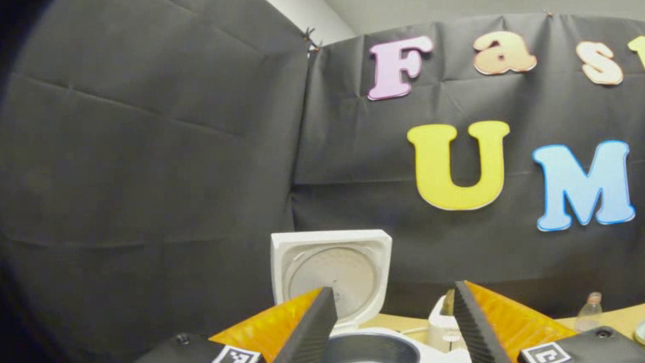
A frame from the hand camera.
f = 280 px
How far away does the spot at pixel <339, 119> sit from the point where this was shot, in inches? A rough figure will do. Somewhere near 46 in.
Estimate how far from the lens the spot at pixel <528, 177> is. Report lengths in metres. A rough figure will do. Its depth is about 0.67 m.
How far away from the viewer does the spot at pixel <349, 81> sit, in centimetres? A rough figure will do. Approximately 121 cm.
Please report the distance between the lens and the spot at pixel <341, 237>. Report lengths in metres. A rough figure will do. I'd say 0.51 m.
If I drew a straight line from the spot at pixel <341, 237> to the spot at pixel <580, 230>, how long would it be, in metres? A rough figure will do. I'd say 0.73 m.
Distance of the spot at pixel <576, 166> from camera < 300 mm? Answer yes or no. no
